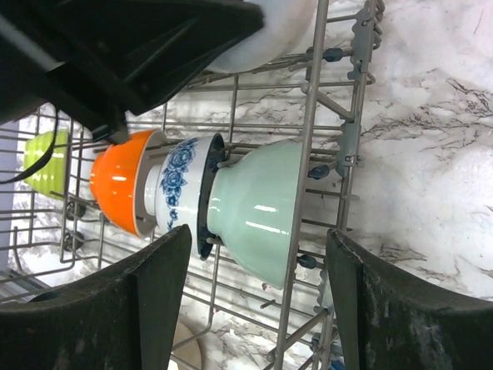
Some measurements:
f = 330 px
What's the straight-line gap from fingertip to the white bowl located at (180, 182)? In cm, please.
12.7 centimetres
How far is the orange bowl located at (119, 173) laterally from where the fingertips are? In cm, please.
13.3 centimetres left
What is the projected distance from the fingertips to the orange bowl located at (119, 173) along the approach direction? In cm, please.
12.9 centimetres
